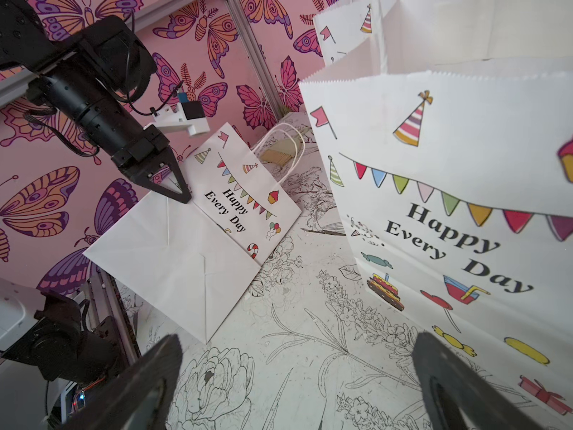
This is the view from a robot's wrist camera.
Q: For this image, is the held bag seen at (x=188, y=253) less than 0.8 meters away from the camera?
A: yes
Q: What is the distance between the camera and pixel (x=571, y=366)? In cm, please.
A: 14.6 centimeters
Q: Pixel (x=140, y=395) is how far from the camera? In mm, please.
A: 76 millimeters
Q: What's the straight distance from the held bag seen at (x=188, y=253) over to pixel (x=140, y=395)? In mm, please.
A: 328 millimeters
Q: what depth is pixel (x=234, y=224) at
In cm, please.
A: 41.9 centimeters
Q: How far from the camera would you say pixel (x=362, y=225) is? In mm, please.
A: 222 millimeters
